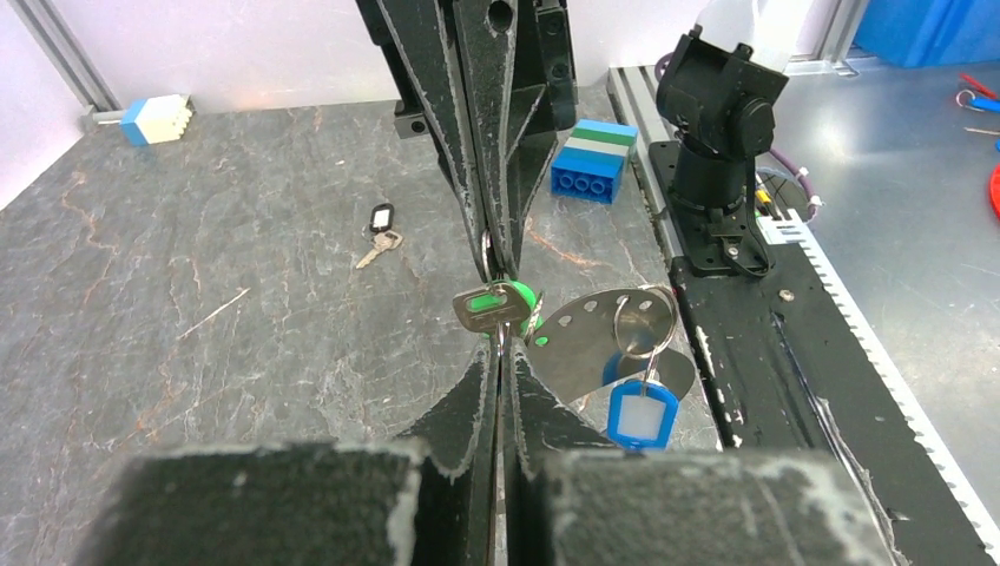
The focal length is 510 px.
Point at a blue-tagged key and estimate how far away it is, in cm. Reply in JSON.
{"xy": [644, 409], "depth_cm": 18.1}
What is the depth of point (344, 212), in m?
0.520
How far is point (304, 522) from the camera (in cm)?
3.0
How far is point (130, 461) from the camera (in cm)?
34.4
